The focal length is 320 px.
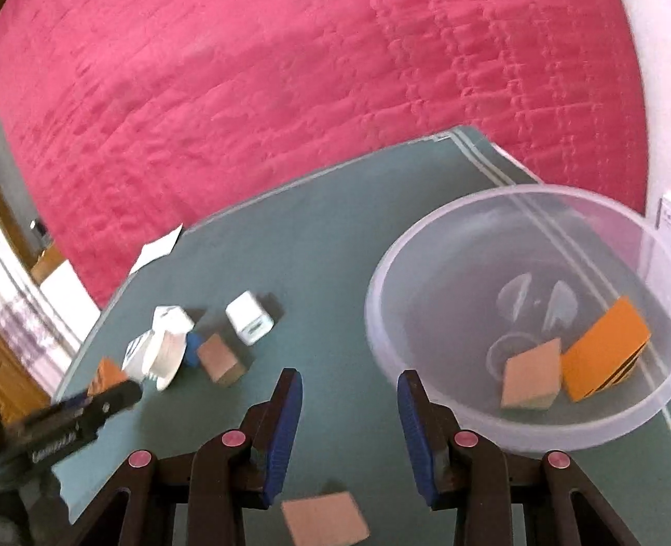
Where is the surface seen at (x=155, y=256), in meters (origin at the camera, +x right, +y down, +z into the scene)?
(-0.395, -0.041, 0.627)

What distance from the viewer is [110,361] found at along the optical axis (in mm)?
215

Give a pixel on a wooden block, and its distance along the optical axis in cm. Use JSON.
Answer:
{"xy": [531, 376], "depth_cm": 13.4}

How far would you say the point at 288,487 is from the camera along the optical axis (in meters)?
0.157

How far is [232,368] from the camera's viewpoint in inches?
9.46

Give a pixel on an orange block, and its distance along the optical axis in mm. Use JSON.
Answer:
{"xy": [606, 348], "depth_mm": 117}

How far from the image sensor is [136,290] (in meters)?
0.531

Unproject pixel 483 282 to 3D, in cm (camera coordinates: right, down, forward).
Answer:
(10.9, 0.6, 21.9)

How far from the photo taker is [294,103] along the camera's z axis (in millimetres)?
544

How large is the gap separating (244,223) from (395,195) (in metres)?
0.270

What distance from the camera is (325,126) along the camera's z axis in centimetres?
56.7

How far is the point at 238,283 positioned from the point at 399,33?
19.67 inches

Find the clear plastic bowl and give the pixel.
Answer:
[658,400]

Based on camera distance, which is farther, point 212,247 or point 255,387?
point 212,247

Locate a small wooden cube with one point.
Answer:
(325, 523)

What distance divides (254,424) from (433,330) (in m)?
0.155

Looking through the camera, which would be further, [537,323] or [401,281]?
[401,281]

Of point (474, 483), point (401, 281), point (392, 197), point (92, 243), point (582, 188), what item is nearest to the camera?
point (474, 483)

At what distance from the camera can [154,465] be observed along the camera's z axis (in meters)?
0.062

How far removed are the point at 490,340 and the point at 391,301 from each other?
2.79 inches

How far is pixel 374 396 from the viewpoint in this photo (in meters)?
0.187
